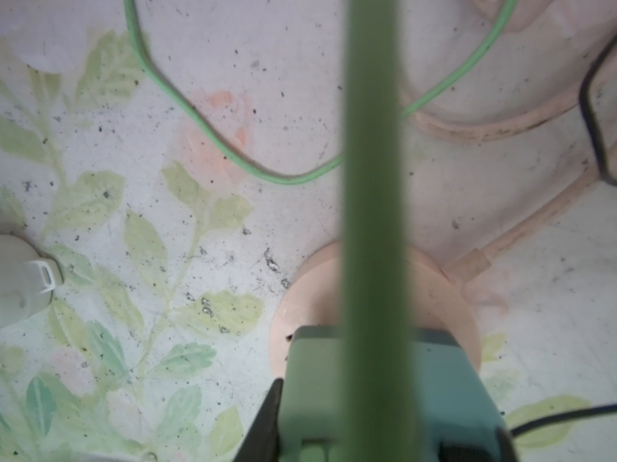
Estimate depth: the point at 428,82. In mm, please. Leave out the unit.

120

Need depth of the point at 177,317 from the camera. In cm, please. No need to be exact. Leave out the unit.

17

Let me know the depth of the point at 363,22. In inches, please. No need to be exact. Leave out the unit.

5

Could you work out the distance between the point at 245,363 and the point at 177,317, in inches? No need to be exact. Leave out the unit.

2

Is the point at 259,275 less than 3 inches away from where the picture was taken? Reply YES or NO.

NO

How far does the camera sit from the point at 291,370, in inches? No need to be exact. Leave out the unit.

3

